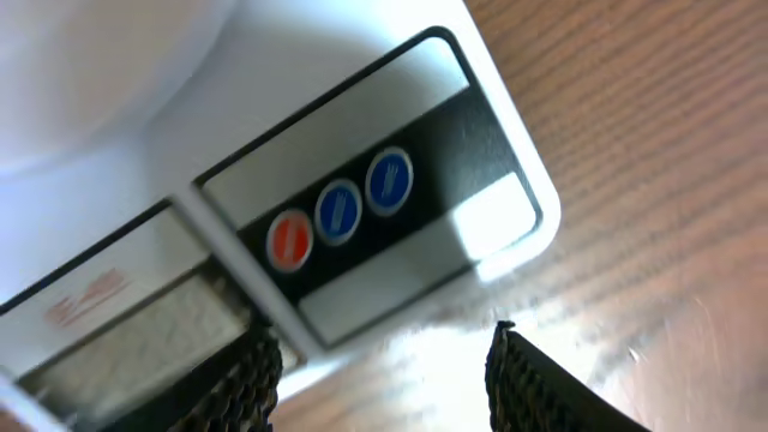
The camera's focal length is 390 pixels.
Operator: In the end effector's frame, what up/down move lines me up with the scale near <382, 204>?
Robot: Up by 3.3 cm
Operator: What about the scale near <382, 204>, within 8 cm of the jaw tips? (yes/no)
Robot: Yes
